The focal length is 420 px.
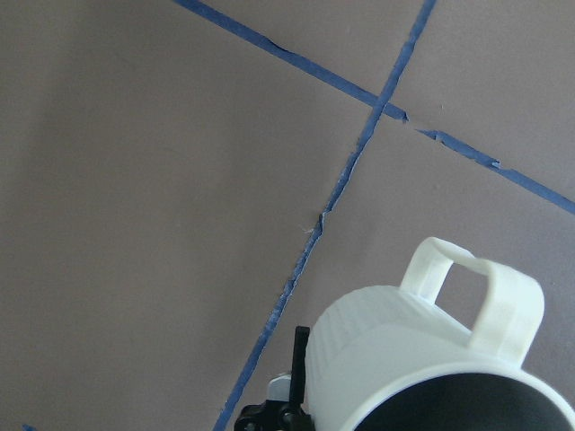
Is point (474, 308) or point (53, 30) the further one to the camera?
point (474, 308)

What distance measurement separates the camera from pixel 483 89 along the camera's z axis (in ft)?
1.21

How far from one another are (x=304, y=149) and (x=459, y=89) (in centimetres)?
14.7

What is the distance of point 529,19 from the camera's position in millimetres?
365

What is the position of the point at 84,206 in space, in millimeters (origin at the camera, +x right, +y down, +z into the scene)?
(-170, -9, 348)

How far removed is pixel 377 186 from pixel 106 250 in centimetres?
24.1

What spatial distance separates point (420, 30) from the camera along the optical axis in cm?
35.7

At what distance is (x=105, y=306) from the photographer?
0.36 m

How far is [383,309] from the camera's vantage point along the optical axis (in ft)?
0.66

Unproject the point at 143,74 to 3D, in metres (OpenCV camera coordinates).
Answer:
(-0.117, -0.116, 0.339)

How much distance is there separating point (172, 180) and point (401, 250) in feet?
0.70

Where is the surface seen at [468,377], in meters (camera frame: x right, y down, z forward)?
(0.081, 0.072, 0.188)

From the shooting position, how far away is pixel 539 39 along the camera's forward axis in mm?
368

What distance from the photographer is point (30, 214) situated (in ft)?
1.13

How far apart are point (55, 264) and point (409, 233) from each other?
309mm

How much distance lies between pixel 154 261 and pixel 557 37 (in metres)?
0.41

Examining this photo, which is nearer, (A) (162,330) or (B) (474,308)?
(A) (162,330)

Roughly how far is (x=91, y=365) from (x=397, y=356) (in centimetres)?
30.8

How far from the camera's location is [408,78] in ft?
1.19

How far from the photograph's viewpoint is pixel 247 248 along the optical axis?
36.7cm
